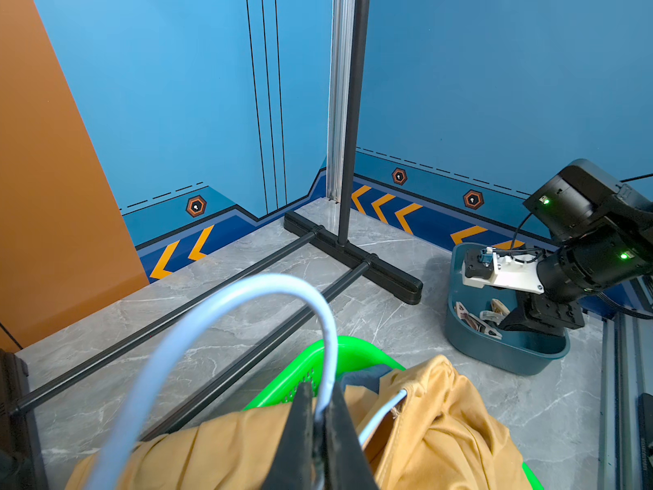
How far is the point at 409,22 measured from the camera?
23.90 inches

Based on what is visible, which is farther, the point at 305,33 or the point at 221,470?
the point at 305,33

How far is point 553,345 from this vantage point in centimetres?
42.1

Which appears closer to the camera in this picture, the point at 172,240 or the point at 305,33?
the point at 172,240

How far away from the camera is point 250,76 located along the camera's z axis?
58.0cm

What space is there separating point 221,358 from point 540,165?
2.263 feet

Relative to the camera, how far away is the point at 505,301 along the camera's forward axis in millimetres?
551

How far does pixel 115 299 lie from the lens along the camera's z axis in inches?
20.93

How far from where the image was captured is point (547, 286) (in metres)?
0.360

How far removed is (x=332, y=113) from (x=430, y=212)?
0.390 m

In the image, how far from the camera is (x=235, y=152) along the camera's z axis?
620 mm

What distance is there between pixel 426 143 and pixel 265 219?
461 millimetres

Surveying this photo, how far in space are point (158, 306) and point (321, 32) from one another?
701 mm

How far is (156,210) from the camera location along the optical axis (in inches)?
20.88

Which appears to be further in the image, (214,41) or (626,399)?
(214,41)

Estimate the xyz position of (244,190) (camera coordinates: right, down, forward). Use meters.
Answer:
(-0.205, -0.127, 0.679)

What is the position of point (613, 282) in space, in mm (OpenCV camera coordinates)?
(321, 39, 315)
